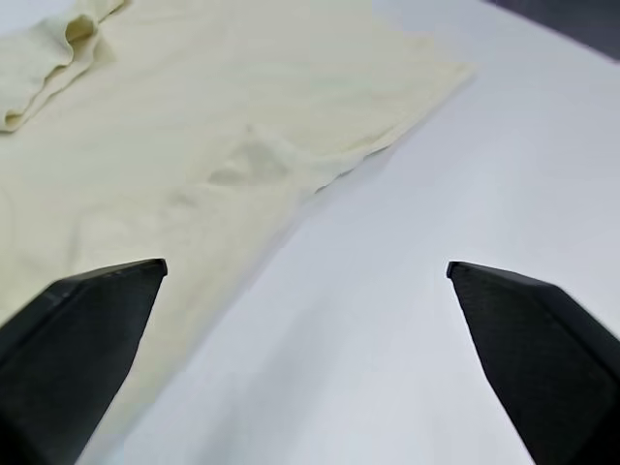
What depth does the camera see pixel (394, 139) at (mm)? 223 millimetres
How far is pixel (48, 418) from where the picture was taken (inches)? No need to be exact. 2 inches
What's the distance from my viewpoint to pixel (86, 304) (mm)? 66 millimetres
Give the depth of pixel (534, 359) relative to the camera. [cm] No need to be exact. 6 centimetres
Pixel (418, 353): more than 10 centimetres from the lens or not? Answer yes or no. Yes
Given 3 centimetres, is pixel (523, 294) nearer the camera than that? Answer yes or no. No
